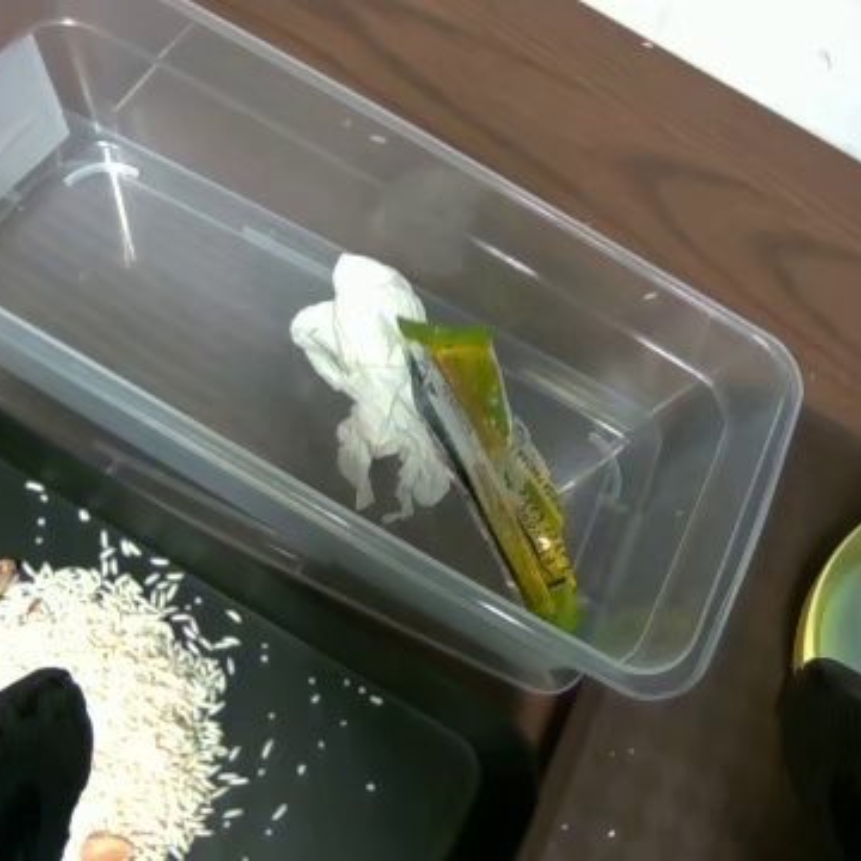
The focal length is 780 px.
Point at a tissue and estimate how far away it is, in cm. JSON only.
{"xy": [345, 336], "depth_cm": 30.7}
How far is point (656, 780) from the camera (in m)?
0.308
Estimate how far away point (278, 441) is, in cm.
32.5
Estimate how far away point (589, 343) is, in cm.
32.0
